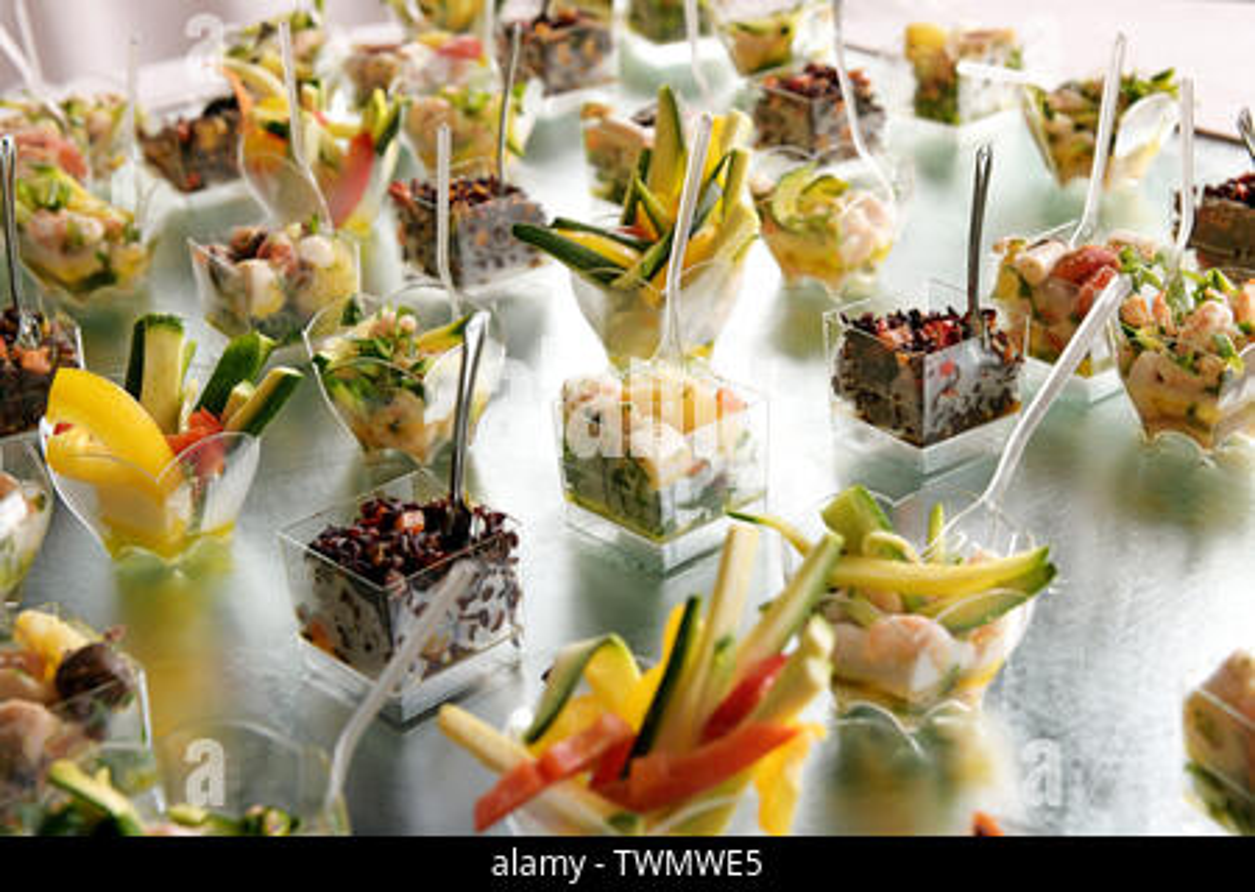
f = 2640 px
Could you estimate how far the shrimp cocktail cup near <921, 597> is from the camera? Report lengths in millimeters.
578 millimeters
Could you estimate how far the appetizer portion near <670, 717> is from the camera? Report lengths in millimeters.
537 millimeters
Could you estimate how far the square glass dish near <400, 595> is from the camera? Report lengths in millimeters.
591 millimeters
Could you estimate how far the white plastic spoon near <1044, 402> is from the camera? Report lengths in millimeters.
613 millimeters
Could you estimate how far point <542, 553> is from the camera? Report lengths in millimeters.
667 millimeters
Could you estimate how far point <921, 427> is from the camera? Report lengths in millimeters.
689 millimeters
